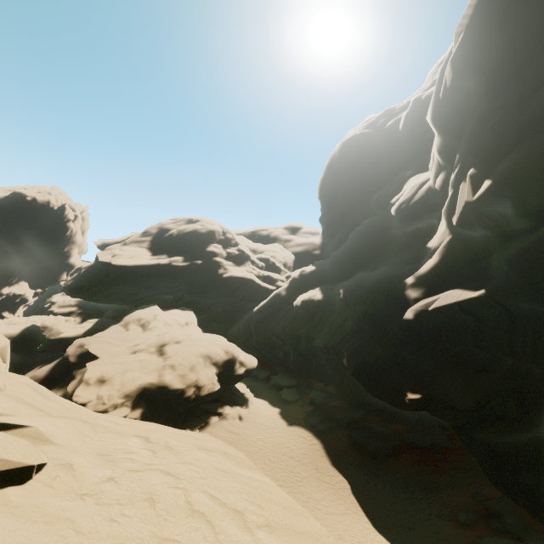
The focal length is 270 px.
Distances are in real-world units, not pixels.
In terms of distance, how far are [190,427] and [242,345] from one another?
25049 mm

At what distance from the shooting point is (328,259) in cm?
4997

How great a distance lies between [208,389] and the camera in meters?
24.7

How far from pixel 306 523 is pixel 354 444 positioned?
2316cm

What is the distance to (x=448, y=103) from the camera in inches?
740

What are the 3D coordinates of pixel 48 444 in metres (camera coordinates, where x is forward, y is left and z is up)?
(4.88, 4.00, -3.10)

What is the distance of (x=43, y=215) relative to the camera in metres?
59.3

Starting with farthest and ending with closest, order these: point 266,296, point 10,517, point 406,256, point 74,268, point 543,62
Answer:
1. point 74,268
2. point 266,296
3. point 406,256
4. point 543,62
5. point 10,517

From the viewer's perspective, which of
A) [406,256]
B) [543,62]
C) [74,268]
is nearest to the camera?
[543,62]

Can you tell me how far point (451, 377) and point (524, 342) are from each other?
4.73 meters

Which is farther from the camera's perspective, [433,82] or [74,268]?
[74,268]

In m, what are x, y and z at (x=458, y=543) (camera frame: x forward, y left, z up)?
(14.62, -10.03, -14.60)

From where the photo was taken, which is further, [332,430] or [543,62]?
[332,430]

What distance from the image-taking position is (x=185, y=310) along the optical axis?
1512 inches

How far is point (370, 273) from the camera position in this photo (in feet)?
106

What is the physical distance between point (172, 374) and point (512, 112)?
28.5 meters

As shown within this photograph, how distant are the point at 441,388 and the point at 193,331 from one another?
2700cm

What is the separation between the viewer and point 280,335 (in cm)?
4188

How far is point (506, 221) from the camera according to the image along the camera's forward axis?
15375mm

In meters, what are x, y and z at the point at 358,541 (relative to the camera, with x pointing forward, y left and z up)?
(14.20, -4.51, -14.09)

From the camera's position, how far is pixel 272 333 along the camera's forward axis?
4275cm

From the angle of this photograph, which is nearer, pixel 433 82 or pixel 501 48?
pixel 501 48

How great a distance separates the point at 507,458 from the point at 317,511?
1050 cm
